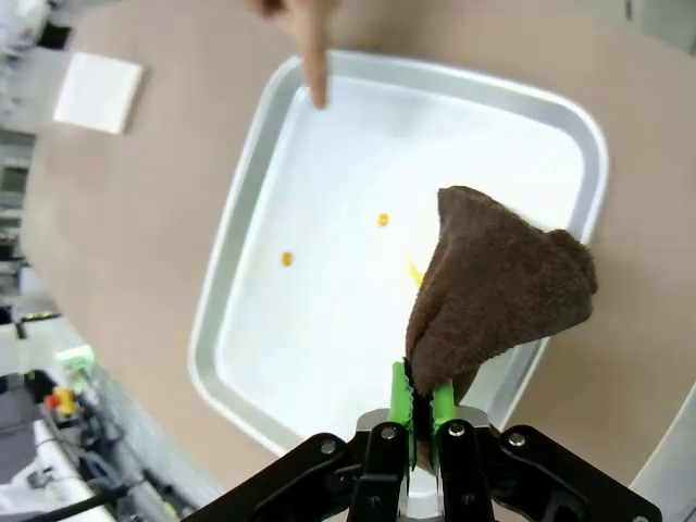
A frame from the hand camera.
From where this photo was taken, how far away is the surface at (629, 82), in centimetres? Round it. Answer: 22 cm
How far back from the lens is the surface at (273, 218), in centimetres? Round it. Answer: 37 cm
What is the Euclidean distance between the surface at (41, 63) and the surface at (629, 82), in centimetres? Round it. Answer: 380 cm
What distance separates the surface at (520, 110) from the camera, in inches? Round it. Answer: 10 in
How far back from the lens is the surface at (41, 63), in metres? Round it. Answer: 2.29 m
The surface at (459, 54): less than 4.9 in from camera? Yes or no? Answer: No
